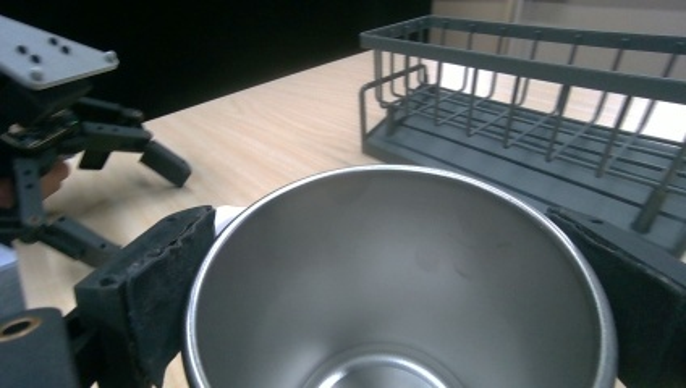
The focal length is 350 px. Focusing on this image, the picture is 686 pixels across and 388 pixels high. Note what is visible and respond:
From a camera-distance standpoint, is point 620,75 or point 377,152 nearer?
point 620,75

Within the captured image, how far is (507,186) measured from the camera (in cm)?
24.5

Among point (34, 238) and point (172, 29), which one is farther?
point (172, 29)

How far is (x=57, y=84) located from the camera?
0.197 metres

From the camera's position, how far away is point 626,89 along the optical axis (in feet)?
0.538

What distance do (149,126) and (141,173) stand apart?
116 millimetres

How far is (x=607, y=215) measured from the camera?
8.26 inches

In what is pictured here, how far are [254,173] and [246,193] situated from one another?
30mm

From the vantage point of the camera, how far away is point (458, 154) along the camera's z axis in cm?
28.1

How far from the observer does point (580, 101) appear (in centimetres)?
39.9

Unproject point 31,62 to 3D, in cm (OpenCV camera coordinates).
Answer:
(-17.0, -7.2, 19.1)

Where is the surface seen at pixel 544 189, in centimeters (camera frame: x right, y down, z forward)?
(13.6, -0.3, 23.5)

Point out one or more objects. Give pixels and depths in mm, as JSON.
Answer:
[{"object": "cup", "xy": [397, 267], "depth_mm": 101}]

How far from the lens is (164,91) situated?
745 mm

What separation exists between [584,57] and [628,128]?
1.412 meters

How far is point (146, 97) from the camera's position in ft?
2.378

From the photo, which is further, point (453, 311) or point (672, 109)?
point (672, 109)

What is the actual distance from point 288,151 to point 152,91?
1.781 ft
